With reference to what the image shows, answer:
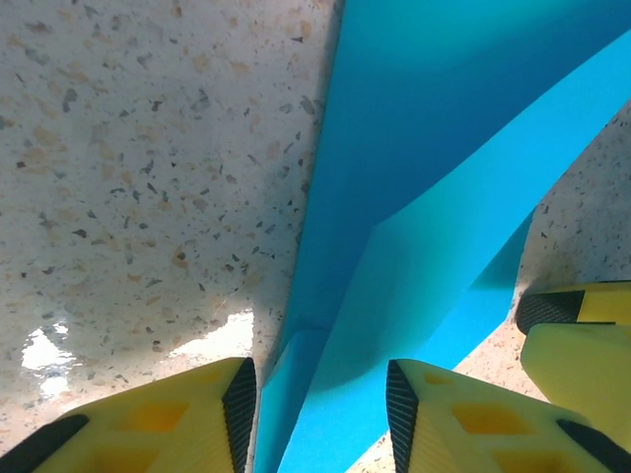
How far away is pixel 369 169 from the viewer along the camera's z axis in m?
0.106

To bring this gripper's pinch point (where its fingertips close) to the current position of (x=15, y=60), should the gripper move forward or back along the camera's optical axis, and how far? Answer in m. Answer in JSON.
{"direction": "back", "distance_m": 0.017}

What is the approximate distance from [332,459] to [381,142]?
10.2cm

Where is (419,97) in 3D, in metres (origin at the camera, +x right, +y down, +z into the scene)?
(0.029, -0.038, 0.105)

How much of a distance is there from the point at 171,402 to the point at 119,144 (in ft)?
0.188

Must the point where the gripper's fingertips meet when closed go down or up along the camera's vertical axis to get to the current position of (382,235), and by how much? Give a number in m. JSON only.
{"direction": "up", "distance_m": 0.035}

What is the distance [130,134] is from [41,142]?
1.8 centimetres

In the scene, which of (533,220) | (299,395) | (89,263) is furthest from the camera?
(533,220)

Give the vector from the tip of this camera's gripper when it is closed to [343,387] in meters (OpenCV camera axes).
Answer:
(0.007, 0.011, 0.022)

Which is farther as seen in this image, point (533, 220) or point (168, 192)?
point (533, 220)

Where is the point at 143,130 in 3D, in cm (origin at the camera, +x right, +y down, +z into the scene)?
(-4.0, -2.4, 8.8)

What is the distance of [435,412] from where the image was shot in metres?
0.064

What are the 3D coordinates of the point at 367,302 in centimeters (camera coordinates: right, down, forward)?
(1.5, 1.9, 11.0)

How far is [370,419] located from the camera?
0.123 m

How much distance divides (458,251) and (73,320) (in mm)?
103

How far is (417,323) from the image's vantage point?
11.4cm

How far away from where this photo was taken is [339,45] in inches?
3.88

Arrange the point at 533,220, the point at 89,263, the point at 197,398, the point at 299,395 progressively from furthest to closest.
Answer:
the point at 533,220 > the point at 299,395 > the point at 89,263 > the point at 197,398

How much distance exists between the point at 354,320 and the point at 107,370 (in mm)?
67

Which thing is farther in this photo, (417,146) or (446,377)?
(417,146)

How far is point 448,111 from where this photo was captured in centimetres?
10.6

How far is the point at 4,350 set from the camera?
0.089 metres

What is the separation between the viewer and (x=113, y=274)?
0.094 metres

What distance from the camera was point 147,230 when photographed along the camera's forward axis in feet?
0.308

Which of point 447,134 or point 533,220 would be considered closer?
point 447,134

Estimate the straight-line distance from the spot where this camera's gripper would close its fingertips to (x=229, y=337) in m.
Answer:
0.031
